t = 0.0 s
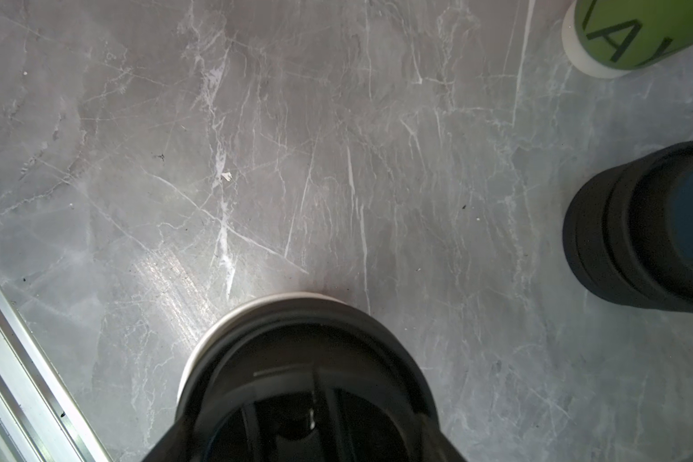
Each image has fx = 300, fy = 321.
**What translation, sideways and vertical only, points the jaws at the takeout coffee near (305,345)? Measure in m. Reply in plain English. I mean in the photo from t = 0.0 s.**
To center the takeout coffee near (305,345) on the tool axis, the gripper moves 0.001 meters right and 0.028 meters up.

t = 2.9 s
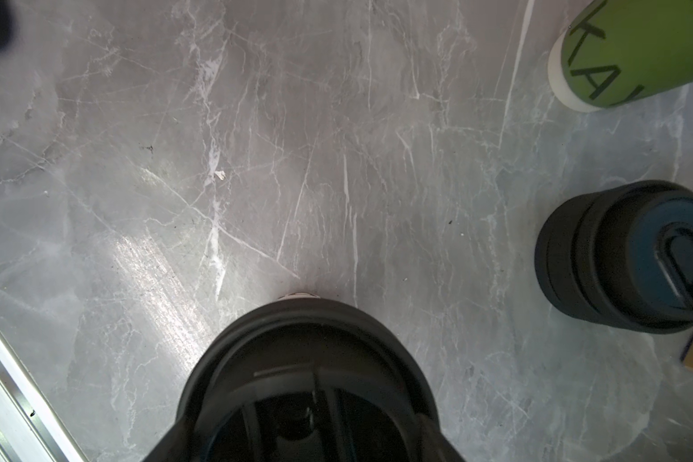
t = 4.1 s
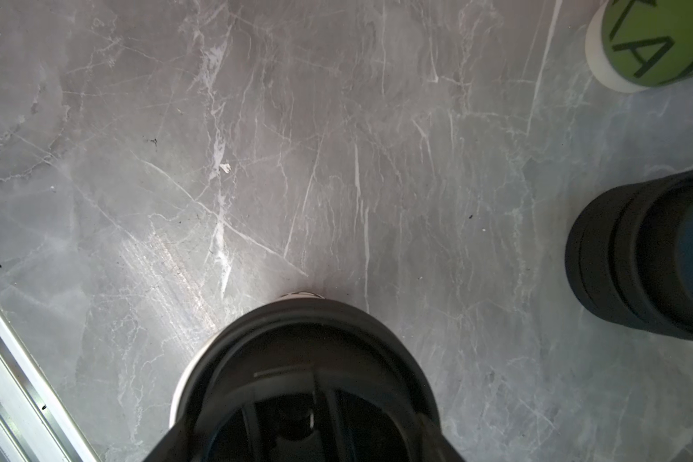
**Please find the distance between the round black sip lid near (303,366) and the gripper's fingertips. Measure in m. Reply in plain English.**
The round black sip lid near (303,366) is located 0.029 meters from the end effector's fingertips.

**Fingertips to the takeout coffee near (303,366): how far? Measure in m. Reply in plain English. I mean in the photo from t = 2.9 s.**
The distance from the fingertips to the takeout coffee near (303,366) is 0.029 meters.

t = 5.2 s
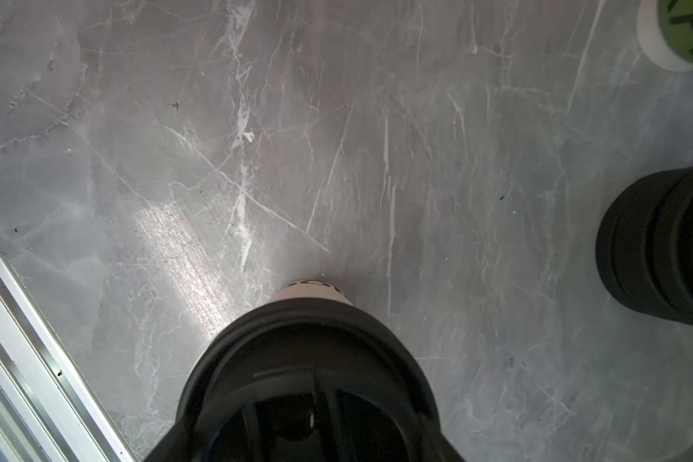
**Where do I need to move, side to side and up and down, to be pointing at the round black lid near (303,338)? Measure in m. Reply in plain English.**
Aiming the tool tip at the round black lid near (303,338) without moving forward requires 0.001 meters right and 0.028 meters up.

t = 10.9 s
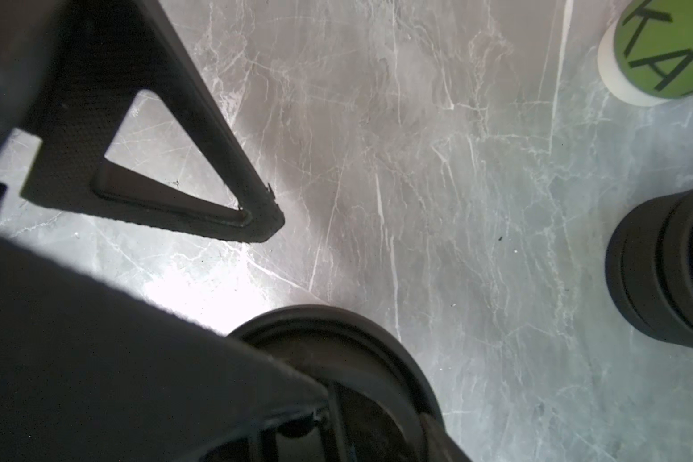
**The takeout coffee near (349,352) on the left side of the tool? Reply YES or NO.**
NO.

